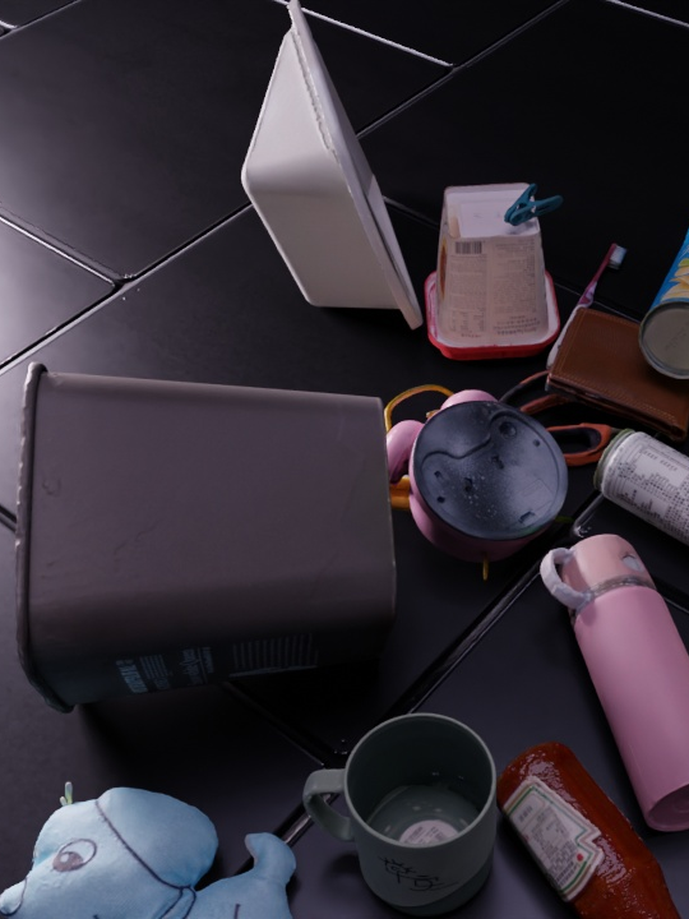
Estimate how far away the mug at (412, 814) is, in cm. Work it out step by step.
Opposite edges: (411, 713), (409, 914)
Real size ≈ 11.7 cm
Size in the image = √((411 - 409)² + (914 - 713)²) = 201 px
Focal length ≈ 1170 px
Distance from the camera = focal length × real size / size in the image = 1170 × 11.7 / 201 = 68.1 cm
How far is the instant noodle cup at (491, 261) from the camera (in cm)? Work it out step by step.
Opposite edges: (491, 184), (491, 358)
Real size ≈ 15.1 cm
Size in the image = 358 - 184 = 174 px
Distance from the camera = focal length × real size / size in the image = 1170 × 15.1 / 174 = 101.5 cm
